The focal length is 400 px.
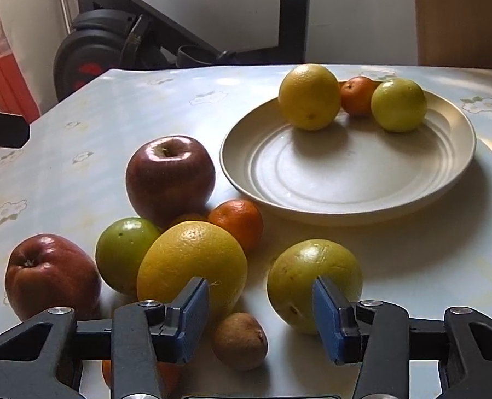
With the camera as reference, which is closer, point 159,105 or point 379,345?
point 379,345

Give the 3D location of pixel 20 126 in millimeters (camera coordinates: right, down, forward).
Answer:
(-123, -39, 193)

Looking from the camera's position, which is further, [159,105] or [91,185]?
[159,105]

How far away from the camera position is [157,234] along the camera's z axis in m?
0.24

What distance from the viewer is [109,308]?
245 mm

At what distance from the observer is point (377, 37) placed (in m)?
1.04

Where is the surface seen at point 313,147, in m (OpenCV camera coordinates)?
(0.056, -0.044, 0.335)

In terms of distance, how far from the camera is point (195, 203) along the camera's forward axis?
276mm

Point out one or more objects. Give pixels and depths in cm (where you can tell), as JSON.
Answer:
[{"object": "green fruit", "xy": [125, 253], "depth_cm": 22.9}, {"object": "small tangerine", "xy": [357, 94], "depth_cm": 34.0}, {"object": "red apple", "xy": [169, 179], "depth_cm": 26.3}, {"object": "kiwi", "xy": [240, 340], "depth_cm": 18.2}, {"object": "lime-yellow fruit", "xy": [399, 105], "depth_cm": 30.6}, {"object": "yellow-green citrus", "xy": [313, 283]}]

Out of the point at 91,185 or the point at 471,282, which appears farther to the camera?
the point at 91,185

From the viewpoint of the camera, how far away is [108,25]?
0.98 metres

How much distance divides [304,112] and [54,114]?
0.44m

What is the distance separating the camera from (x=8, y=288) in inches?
8.27

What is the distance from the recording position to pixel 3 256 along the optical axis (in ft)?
1.02

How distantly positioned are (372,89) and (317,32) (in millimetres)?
857

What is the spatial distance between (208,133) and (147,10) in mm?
713

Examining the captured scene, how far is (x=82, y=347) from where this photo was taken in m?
0.09

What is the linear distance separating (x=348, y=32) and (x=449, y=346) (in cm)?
114.1
